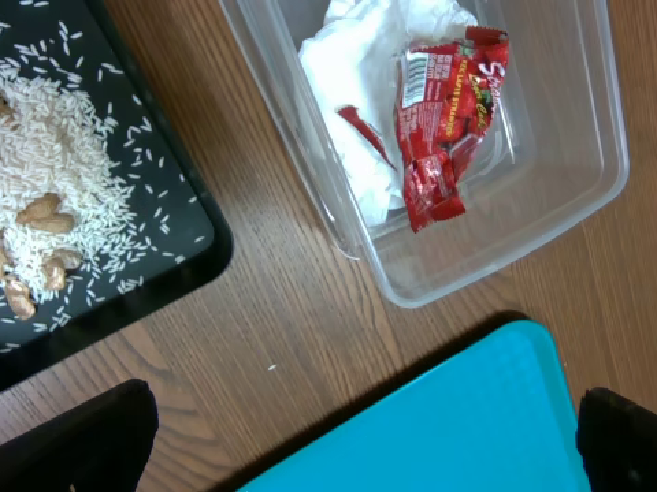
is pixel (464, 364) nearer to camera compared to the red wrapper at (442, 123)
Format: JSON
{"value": false}

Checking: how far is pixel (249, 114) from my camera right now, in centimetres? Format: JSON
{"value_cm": 30.1}

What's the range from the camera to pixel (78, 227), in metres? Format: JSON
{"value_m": 0.284}

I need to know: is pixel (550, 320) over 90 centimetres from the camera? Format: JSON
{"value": false}

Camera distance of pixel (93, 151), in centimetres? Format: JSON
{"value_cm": 27.8}

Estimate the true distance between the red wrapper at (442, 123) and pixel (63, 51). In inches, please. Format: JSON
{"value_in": 8.9}

